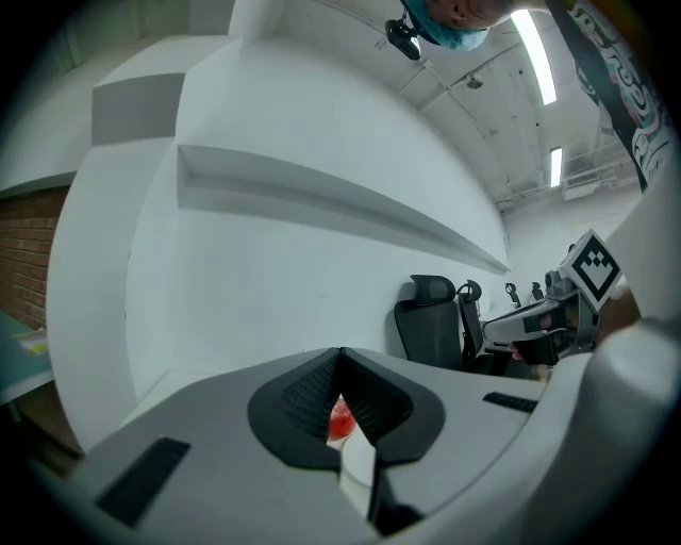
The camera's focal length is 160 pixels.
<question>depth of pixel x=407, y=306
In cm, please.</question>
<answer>79.3 cm.</answer>
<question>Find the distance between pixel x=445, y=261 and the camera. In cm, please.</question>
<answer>118.0 cm.</answer>
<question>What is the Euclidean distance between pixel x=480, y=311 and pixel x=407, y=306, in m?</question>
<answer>1.516 m.</answer>
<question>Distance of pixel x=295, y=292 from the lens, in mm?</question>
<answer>600 mm.</answer>
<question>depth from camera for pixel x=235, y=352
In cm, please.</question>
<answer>46.8 cm.</answer>
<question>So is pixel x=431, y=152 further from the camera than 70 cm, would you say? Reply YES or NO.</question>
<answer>YES.</answer>
